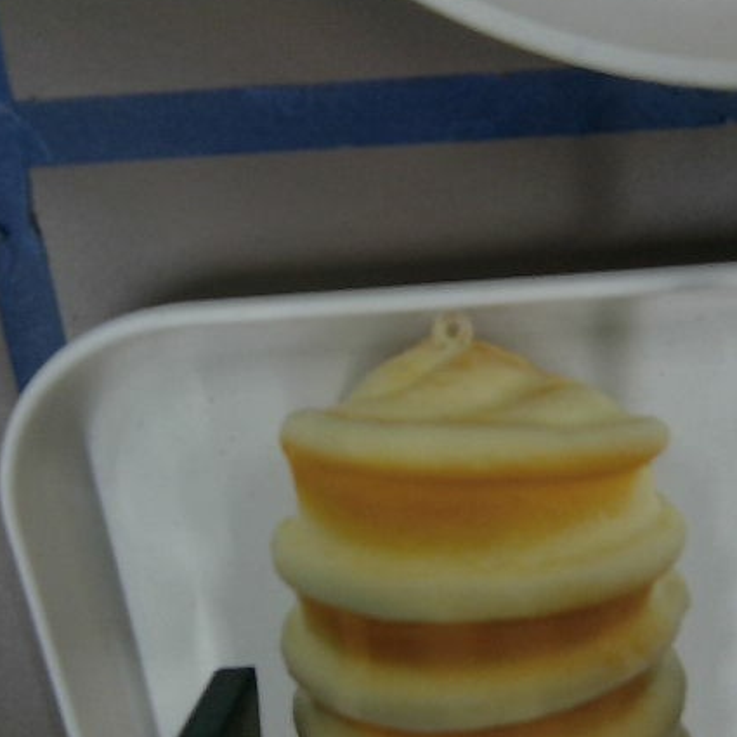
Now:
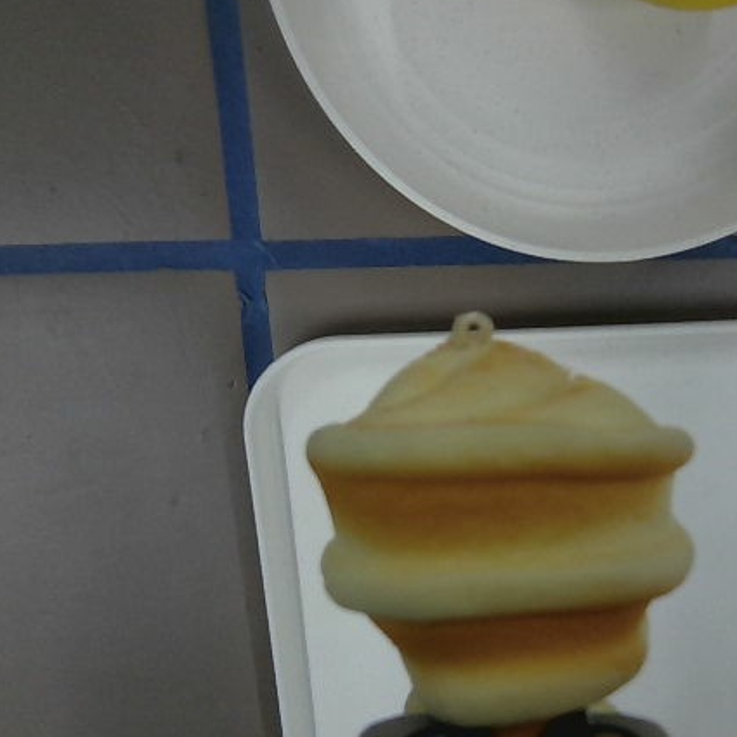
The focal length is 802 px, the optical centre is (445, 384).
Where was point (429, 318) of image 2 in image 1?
[381, 260]
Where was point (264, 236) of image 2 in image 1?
[18, 92]
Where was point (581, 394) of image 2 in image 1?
moved
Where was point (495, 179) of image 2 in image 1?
out of view
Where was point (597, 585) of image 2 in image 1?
moved
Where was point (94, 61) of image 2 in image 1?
out of view
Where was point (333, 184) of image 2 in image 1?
out of view
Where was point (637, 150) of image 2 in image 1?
out of view
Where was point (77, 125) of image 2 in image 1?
out of view
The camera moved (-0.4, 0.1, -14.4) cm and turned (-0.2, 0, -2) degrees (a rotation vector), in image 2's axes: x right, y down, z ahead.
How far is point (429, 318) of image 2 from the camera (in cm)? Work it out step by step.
Match in image 1: (381, 260)
Lens distortion: small
Corrected for the turn = (381, 260) rotated by (0.2, 0, 2) degrees = (385, 255)
Parallax in y = 255 - 318 = -63 px
Pixels from centre = 255 - 384 = -129 px
Depth = (focal length * move down - pixels from centre * move ahead) / parallax = (802 * 0.1 - (-129) * (-14.4)) / (-63) = (80.2 - 1857.6) / (-63) = -1777.4 / (-63) = 28.2 cm
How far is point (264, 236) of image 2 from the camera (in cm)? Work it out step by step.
Match in image 1: (18, 92)
Lens distortion: small
Corrected for the turn = (18, 92) rotated by (0.2, 0, 2) degrees = (28, 74)
Parallax in x = 28 - 264 = -236 px
Pixels from centre = 28 - 445 = -417 px
Depth = (focal length * move right - pixels from centre * move ahead) / parallax = (802 * (-0.4) - (-417) * (-14.4)) / (-236) = (-320.8 - 6004.8) / (-236) = -6325.6 / (-236) = 26.8 cm
